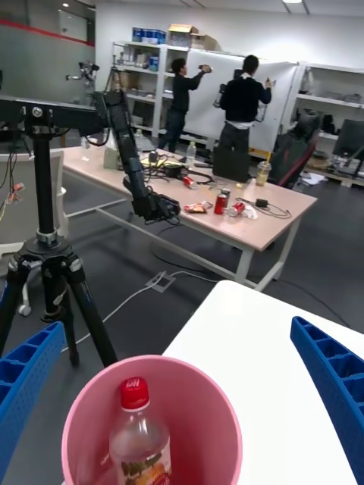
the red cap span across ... 3.0 centimeters.
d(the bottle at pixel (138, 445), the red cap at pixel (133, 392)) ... 5.2 centimeters.
